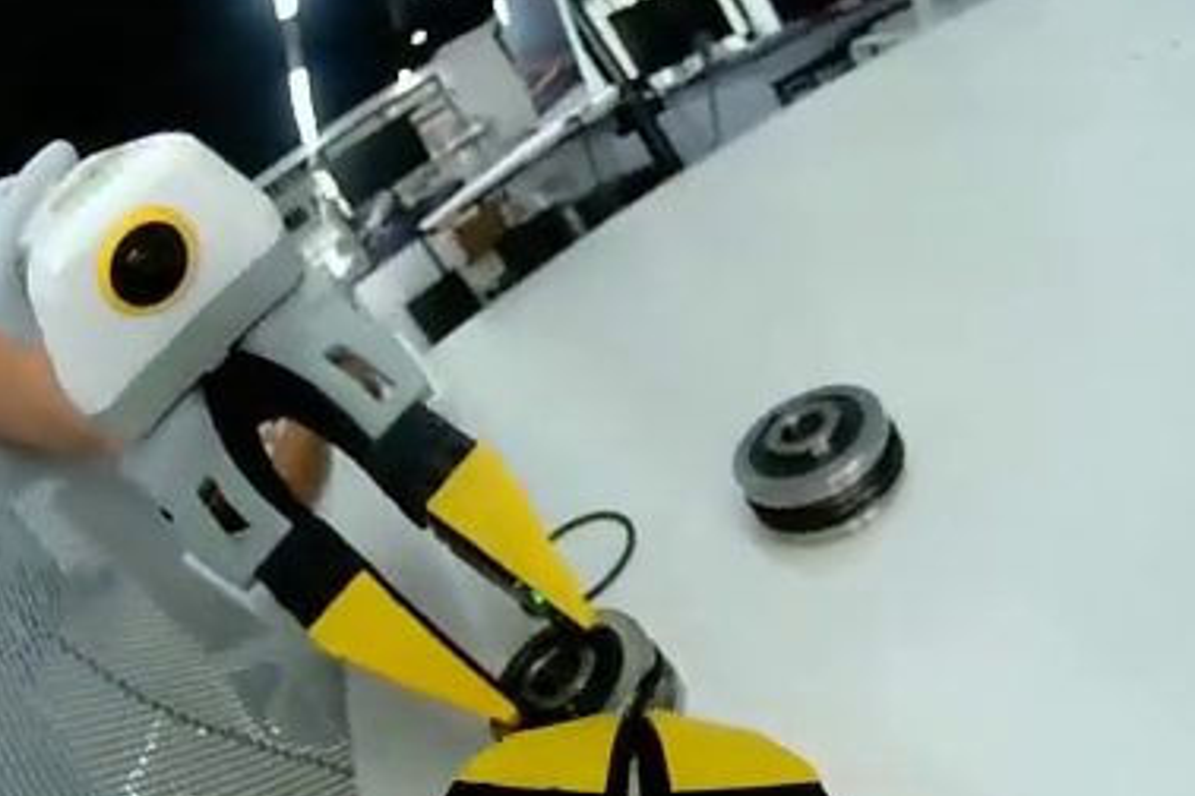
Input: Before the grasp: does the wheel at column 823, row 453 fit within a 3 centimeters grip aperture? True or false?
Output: false
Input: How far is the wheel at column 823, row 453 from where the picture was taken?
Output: 15.8 centimeters
